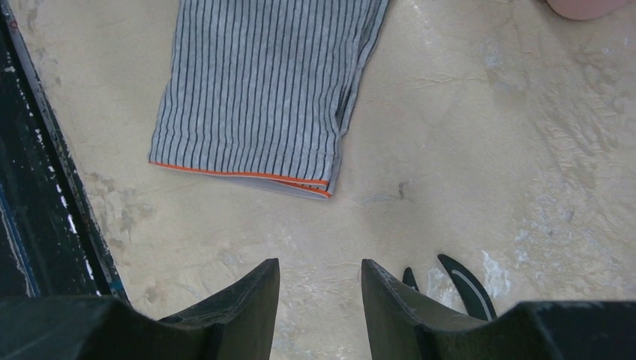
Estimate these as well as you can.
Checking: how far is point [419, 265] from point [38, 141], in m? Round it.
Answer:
0.36 meters
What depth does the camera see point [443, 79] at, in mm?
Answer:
238 millimeters
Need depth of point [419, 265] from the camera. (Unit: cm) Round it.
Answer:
24 centimeters
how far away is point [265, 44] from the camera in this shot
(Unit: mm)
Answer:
267 millimeters
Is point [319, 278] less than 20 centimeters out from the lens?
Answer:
No
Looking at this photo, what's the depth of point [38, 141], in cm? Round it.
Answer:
31 centimeters
